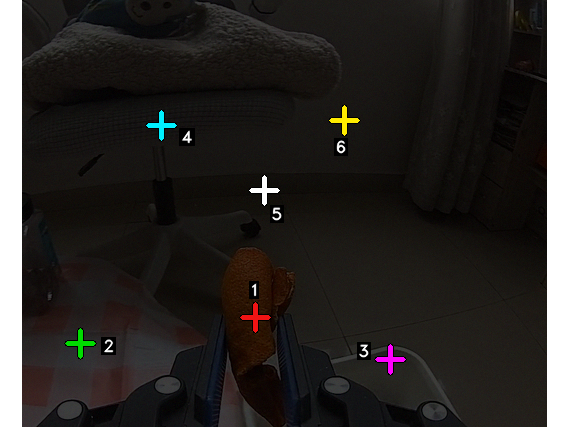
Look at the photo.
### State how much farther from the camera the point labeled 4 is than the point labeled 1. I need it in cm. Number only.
31.0

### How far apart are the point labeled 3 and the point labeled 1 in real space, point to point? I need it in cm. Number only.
32.5

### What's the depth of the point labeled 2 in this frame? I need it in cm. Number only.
31.7

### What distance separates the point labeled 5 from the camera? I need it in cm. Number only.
133.5

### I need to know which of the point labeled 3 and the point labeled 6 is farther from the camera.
point labeled 6

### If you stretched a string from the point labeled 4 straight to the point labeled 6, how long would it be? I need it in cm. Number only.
99.7

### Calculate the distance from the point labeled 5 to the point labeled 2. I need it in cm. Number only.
106.2

